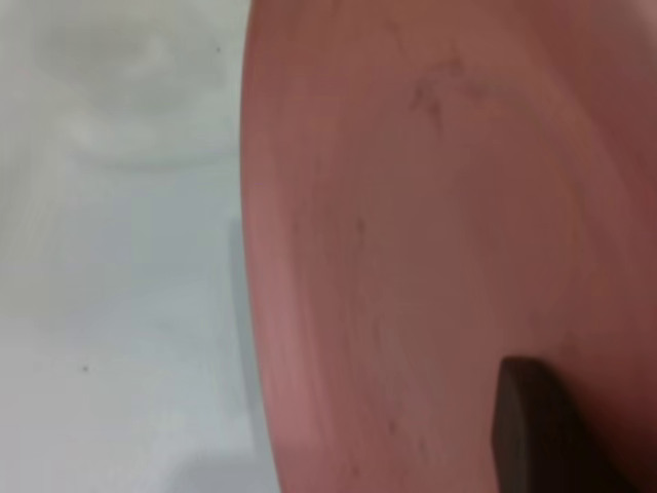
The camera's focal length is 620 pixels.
How far away does the spot at x=141, y=440 sit from the point where this was shot? Answer: 30.6cm
How far away does the spot at x=113, y=202 sit from the point where this was shot? Answer: 34.2cm
Does the spot at x=226, y=111 lie beyond 70cm of the camera? Answer: no
What distance separates the spot at x=228, y=114 from the spot at x=113, y=202? Answer: 8.6cm
The spot at x=262, y=477 or the spot at x=228, y=114: which one is nearer the camera? Answer: the spot at x=262, y=477
how far the spot at x=262, y=477 from the spot at x=48, y=99 Answer: 23.7cm
How far is the spot at x=226, y=111 from the spot at x=141, y=440? Answer: 19.1cm
depth from camera for the spot at x=48, y=99 Answer: 35.4cm
